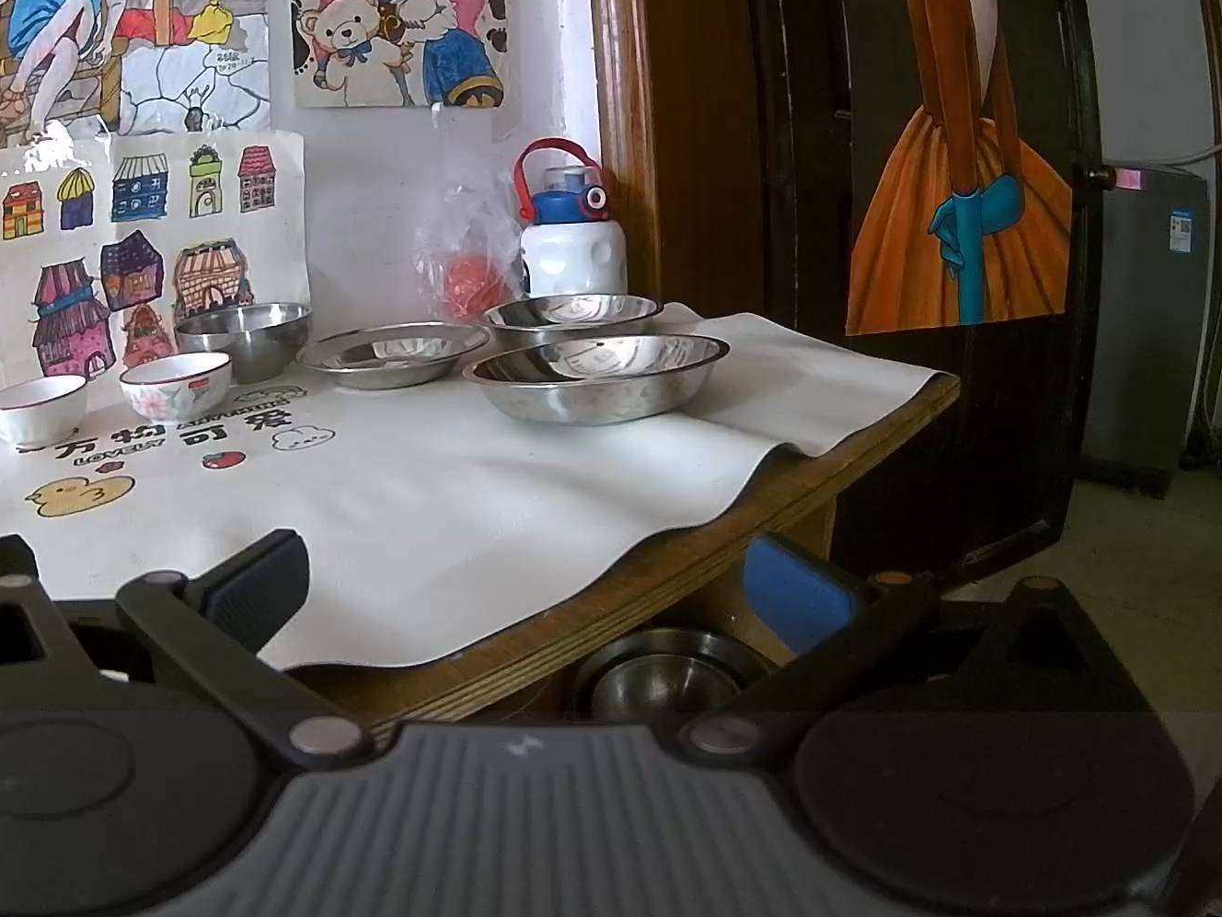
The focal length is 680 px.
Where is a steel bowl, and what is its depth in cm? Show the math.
Position in the image: (567, 390)
Edges: (483, 391), (710, 371)
Size in pixels = sqrt((710 - 483)^2 + (391 - 371)^2) = 228 px
Real size: about 13.3 cm
Depth = focal length * real size / size in pixels = 680 * 13.3 / 228 = 39.7 cm
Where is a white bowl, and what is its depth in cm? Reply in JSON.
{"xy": [174, 390], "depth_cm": 42.5}
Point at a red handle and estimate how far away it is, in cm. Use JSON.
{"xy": [567, 145], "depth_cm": 73.4}
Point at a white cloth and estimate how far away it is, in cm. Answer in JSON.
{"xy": [450, 519], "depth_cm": 30.2}
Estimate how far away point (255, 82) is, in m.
0.58
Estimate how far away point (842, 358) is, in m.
0.50
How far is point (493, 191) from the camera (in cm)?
72.2
